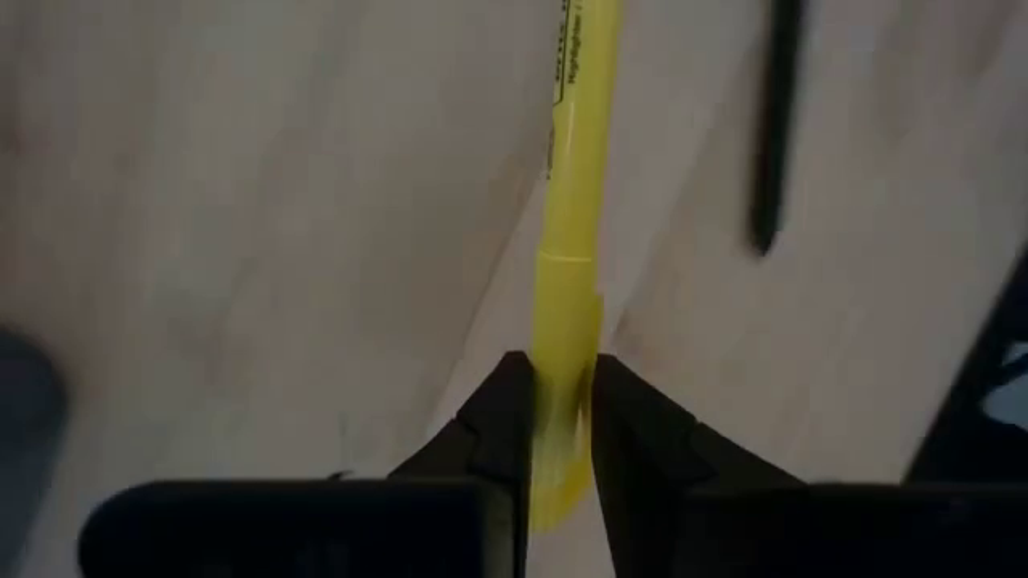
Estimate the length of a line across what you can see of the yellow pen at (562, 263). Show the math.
Real size ≈ 1.1 cm
Edge pixels: (537, 262), (597, 266)
Size in pixels = √((597 - 537)² + (266 - 262)²) = 60 px
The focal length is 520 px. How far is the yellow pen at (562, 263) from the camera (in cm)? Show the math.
Depth = focal length · real size / size in pixels = 520 · 1.1 / 60 = 9.5 cm
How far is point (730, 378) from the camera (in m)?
0.20
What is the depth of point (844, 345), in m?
0.21
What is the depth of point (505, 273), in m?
0.17
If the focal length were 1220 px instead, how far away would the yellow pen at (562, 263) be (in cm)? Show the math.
Depth = focal length · real size / size in pixels = 1220 · 1.1 / 60 = 22.4 cm
